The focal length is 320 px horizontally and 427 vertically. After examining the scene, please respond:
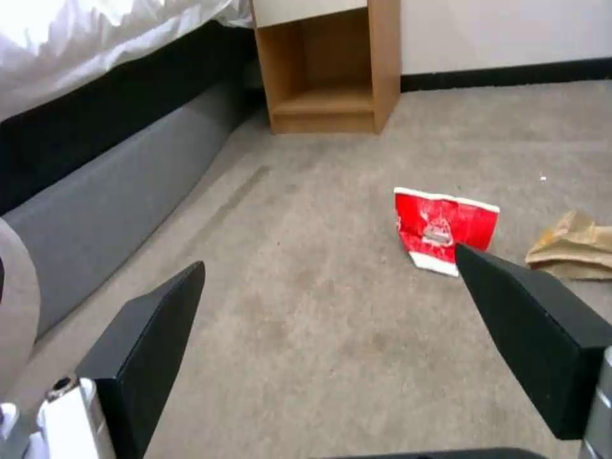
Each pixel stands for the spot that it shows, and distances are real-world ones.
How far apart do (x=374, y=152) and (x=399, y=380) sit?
568mm

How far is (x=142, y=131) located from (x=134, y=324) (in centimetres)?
80.0

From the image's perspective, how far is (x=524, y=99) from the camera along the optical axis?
92.7cm

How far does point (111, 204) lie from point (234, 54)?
0.569 metres

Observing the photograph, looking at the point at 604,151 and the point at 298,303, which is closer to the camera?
the point at 298,303

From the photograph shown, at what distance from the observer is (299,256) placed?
624 millimetres

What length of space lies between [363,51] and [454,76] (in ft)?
1.093

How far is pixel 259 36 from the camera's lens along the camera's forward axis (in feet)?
3.297

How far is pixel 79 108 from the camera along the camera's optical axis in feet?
2.076

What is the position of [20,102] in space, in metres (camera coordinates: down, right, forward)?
(-0.157, -0.483, 0.528)

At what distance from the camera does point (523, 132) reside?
0.792m

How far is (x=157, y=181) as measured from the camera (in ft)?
2.644

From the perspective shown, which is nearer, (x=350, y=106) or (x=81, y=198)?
(x=81, y=198)

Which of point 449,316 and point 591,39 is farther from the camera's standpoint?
point 591,39

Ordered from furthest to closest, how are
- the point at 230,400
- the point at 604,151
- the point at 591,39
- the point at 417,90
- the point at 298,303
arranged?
the point at 417,90 > the point at 591,39 > the point at 604,151 > the point at 298,303 > the point at 230,400

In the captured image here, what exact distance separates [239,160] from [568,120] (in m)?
0.919

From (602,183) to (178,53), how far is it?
3.227ft

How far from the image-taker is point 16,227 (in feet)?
1.806

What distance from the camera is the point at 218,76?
1.002 m

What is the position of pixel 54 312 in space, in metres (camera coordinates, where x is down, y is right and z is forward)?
(0.128, -0.493, 0.612)

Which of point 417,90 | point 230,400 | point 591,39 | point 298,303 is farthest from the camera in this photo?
point 417,90

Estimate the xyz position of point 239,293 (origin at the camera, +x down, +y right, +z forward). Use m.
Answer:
(0.093, -0.121, 0.579)

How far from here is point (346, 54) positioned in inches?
47.68
